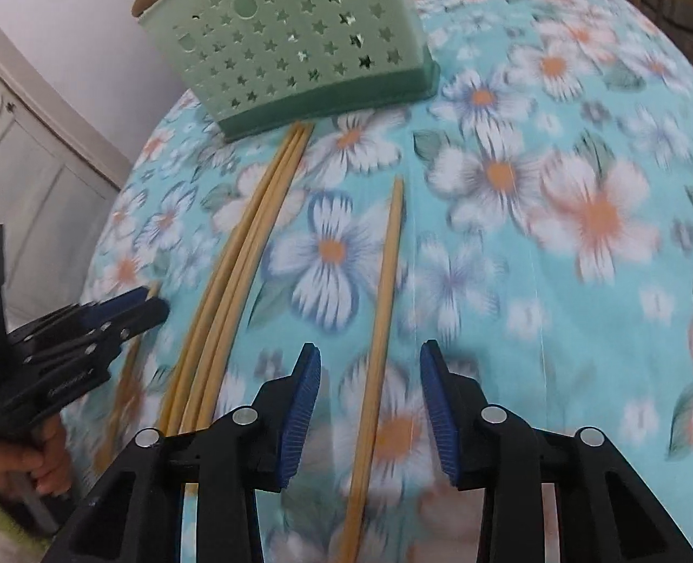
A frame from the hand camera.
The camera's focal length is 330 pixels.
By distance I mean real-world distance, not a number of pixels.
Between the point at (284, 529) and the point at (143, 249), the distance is 232mm.
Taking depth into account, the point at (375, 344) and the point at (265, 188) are 123mm apart.
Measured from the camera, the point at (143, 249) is 240mm away.
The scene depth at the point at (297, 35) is 165mm.
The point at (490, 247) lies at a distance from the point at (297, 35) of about 171mm.
